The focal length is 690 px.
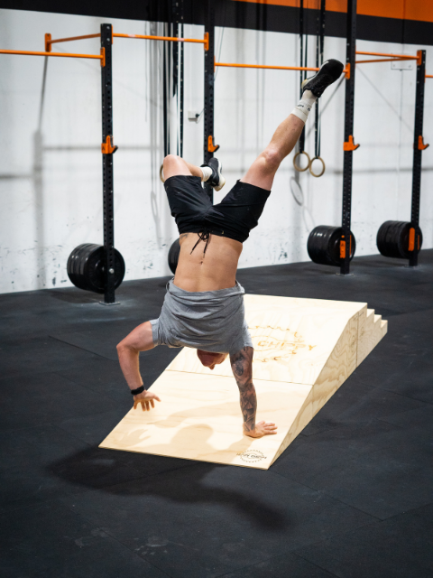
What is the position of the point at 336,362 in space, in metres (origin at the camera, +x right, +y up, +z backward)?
(0.71, -0.44, -4.08)

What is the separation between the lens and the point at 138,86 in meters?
7.75

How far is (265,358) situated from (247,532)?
5.11 ft

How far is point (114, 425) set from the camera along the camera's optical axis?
11.8 feet

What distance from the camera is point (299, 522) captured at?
2.60 m

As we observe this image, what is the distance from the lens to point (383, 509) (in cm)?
270

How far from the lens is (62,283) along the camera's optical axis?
24.7ft

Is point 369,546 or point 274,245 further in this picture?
point 274,245

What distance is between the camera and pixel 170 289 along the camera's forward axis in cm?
304

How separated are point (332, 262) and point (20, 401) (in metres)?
5.14

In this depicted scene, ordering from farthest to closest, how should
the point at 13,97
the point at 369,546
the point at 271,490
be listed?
1. the point at 13,97
2. the point at 271,490
3. the point at 369,546

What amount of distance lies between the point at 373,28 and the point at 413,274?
369cm

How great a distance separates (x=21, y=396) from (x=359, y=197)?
6.83 m

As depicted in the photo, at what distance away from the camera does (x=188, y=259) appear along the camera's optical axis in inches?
118

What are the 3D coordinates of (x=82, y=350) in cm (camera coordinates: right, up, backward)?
(-97, -45, -500)

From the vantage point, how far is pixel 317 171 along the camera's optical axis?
9336 mm

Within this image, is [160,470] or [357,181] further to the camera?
[357,181]

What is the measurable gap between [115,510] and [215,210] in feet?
4.22

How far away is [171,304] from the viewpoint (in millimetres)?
3000

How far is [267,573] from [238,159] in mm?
6917

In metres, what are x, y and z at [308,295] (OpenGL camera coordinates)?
(0.93, -0.07, -7.01)

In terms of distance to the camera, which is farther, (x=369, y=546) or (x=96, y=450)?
(x=96, y=450)

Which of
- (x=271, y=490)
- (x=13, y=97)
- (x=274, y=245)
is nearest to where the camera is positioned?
(x=271, y=490)
